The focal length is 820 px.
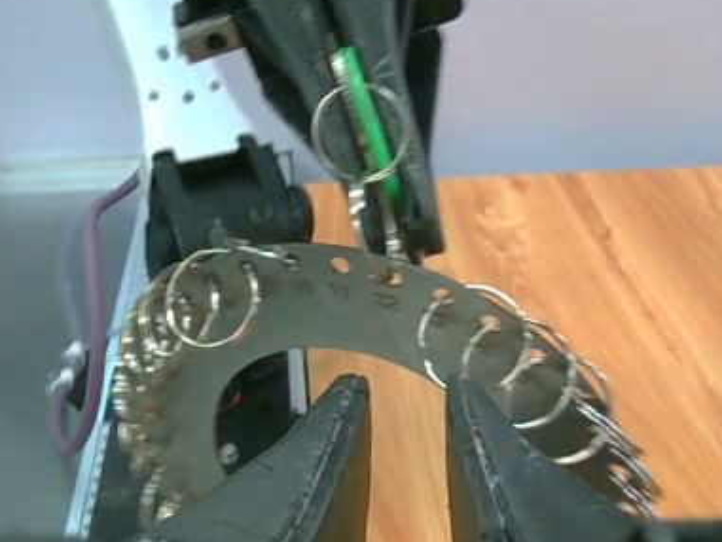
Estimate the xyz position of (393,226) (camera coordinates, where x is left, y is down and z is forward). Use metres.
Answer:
(-0.007, -0.009, 0.171)

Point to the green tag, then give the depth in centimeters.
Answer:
(374,129), 16.2 centimeters

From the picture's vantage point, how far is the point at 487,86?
2.499 feet

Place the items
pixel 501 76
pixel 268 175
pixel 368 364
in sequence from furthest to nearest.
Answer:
1. pixel 501 76
2. pixel 368 364
3. pixel 268 175

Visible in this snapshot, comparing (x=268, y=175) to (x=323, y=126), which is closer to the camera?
(x=323, y=126)

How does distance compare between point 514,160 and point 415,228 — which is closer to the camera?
point 415,228

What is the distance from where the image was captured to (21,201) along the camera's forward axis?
0.714 metres

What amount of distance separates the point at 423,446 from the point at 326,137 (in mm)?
340

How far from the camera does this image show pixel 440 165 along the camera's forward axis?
31.62 inches

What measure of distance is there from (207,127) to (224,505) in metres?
0.383

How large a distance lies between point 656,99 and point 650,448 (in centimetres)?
43.1

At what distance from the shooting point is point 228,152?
0.447 meters

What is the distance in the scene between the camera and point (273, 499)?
8.8 cm

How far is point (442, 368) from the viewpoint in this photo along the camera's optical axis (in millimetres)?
157

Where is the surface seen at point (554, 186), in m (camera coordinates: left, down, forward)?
(-0.179, -0.077, 0.742)

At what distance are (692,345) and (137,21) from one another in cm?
41.2

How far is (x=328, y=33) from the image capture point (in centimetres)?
17.1

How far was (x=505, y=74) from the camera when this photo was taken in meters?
0.757
